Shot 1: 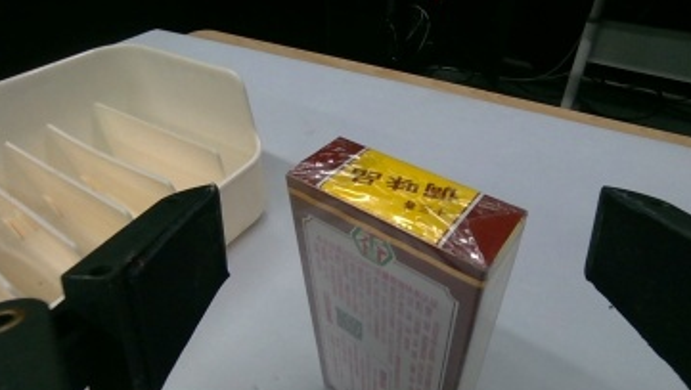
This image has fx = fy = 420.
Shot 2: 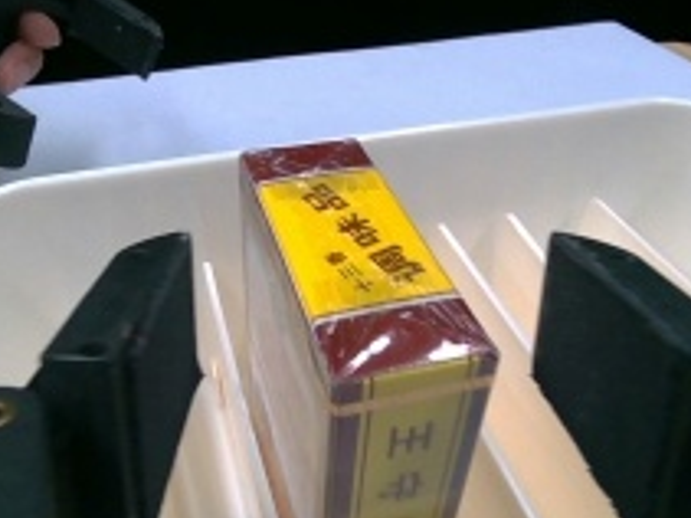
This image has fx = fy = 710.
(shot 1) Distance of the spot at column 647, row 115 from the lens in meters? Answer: 1.479 meters
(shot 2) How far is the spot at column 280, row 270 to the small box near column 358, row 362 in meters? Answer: 0.026 meters
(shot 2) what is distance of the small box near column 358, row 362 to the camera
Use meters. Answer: 0.093 meters
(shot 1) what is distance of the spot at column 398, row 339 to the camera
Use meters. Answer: 0.125 meters
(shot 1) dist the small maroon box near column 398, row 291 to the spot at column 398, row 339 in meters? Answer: 0.022 meters
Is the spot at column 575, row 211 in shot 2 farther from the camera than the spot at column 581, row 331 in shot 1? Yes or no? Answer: yes
